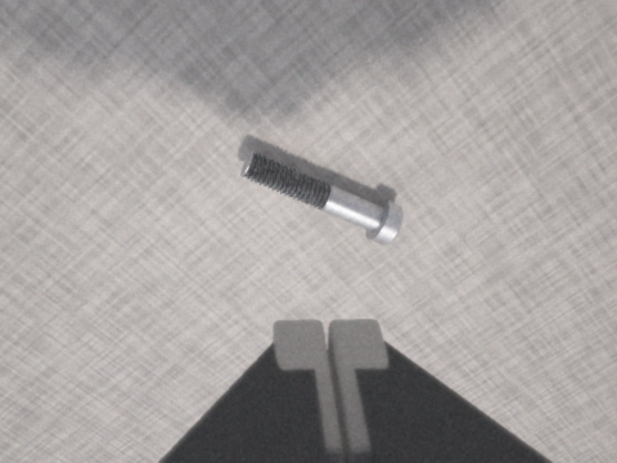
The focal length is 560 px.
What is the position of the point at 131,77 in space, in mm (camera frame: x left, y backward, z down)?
(45, -142, -39)

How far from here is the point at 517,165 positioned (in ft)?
0.542

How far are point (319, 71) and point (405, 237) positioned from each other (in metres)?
0.057

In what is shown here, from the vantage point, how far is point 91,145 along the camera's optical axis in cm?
15.0

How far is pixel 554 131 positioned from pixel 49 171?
0.141 meters

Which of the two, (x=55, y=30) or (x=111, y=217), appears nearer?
(x=55, y=30)

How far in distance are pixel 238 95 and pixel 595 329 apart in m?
0.145

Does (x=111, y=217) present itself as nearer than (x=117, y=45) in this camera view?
No

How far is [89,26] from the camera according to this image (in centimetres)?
13.5

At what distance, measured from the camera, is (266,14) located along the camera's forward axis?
138 mm

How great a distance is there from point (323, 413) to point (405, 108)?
100 mm

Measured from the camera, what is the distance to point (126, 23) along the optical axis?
13.6cm

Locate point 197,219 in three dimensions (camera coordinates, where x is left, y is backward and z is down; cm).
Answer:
(3.3, -16.3, -0.4)

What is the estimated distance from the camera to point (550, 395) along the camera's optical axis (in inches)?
8.33

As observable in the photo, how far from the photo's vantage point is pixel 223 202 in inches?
6.36

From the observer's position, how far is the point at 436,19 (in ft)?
0.470
